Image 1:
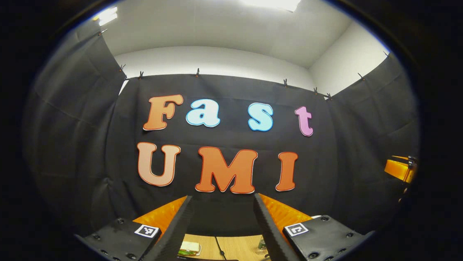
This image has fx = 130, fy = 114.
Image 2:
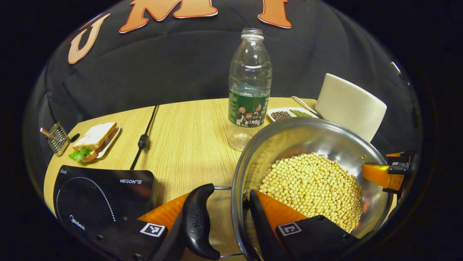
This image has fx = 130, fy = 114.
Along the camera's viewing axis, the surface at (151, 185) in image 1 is 65.3 centimetres out.
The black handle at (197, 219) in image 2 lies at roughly 7.8 centimetres from the camera.
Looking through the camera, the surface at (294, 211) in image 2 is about 8.4 centimetres away.
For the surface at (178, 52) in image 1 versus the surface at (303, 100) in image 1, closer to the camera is the surface at (303, 100) in image 1.
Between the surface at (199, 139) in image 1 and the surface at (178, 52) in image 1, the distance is 224.9 centimetres.
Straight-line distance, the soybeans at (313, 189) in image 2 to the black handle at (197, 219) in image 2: 17.5 centimetres.
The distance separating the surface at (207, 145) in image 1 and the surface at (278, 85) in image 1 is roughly 92.0 centimetres.
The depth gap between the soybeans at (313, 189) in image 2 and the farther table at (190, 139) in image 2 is 11.3 centimetres.
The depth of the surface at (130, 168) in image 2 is 17.0 centimetres.
